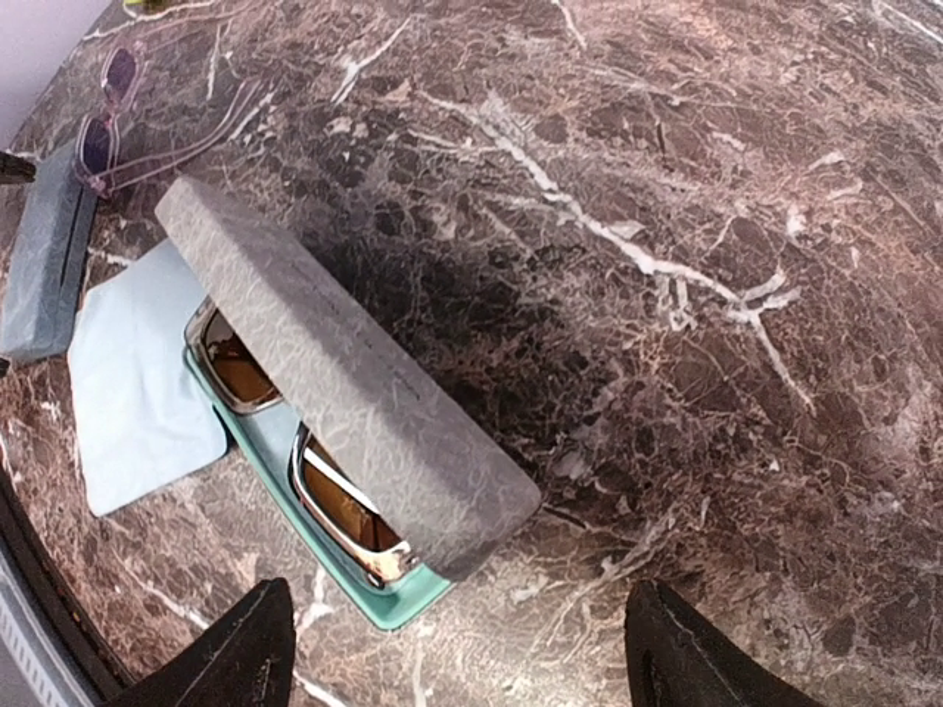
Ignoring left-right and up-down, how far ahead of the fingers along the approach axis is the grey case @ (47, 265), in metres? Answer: That'd be 0.189 metres.
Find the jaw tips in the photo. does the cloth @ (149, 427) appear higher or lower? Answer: In the photo, the cloth @ (149, 427) appears higher than the jaw tips.
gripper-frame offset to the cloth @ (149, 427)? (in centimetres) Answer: Shift 16.6 centimetres to the left, 4.9 centimetres down and 13.2 centimetres forward.
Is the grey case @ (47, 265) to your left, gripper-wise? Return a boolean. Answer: True
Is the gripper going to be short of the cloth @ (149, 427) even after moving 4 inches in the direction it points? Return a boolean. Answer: True
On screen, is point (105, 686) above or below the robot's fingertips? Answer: In the picture, point (105, 686) is below the robot's fingertips.
